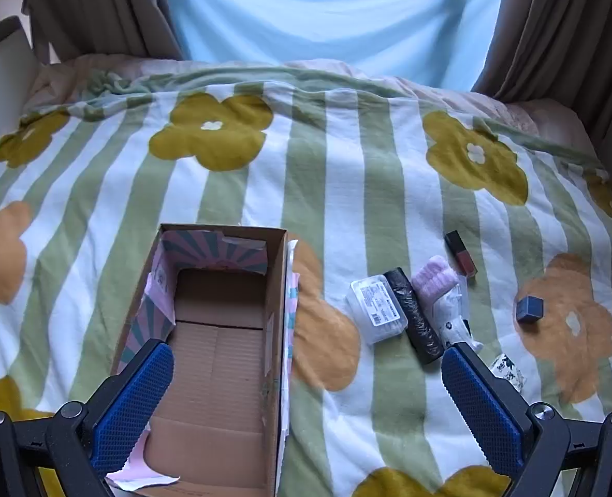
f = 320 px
How far back from the lens is the small blue box seen at (529, 310) (cm)? Format: JSON
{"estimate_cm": 42.4}

Work out which of the point at (261, 430) and the black roll seen at (415, 317) is closer to the camera. Format: JSON
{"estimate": "point at (261, 430)"}

From where this photo was taken, how far away is the pink fluffy sock seen at (436, 280) (cm)? Format: JSON
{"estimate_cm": 41.4}

which one is more distant the lip gloss tube seen at (461, 253) or the open empty cardboard box seen at (215, 361)
Format: JSON
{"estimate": "lip gloss tube"}

Which has the lower depth value, the point at (90, 87) or the point at (447, 426)? Format: JSON
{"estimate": "point at (447, 426)"}

Quick one: depth of the point at (245, 301) (cm)? Format: JSON
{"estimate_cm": 43.3}

From the camera's viewpoint, is the point at (501, 390) closer in than the point at (382, 105)? Format: JSON
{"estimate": true}

I'd like the distance from the camera to the point at (417, 115). Measure in cm. Format: JSON
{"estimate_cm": 66.2}

